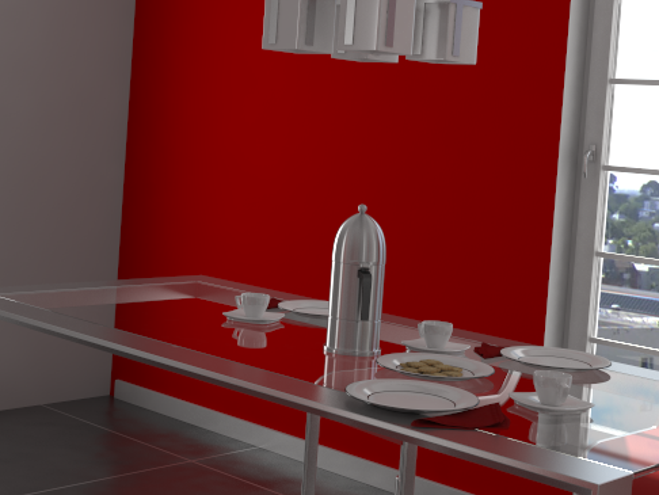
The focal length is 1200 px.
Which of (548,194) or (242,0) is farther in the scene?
(242,0)

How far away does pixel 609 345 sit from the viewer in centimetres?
431

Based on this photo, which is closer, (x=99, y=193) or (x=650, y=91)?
(x=650, y=91)

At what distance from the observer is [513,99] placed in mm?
4403

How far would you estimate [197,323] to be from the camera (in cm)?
254

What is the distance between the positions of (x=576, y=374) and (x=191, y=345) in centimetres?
73

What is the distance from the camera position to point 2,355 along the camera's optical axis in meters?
5.61

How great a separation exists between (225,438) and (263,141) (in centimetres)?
134

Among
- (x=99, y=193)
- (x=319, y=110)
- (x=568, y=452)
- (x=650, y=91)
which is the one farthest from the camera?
(x=99, y=193)

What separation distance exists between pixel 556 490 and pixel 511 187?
3.58 feet

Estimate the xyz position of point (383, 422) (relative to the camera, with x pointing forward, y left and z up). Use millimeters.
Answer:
(1822, -80, -261)

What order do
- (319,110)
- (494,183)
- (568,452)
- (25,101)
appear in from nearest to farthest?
(568,452) < (494,183) < (319,110) < (25,101)

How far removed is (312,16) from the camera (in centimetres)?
228

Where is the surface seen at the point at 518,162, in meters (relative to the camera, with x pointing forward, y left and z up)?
(4.40, -0.69, 0.31)

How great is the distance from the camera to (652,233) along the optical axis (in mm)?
4180

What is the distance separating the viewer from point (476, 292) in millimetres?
4545

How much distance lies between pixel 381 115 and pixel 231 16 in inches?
40.5

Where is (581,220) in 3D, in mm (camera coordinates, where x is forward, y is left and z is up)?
(4354, -909, 99)

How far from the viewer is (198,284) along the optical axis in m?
3.13

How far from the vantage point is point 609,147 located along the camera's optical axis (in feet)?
14.1

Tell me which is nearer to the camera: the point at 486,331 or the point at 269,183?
the point at 486,331

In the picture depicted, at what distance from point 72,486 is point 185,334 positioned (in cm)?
243

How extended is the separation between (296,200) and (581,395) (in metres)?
3.16
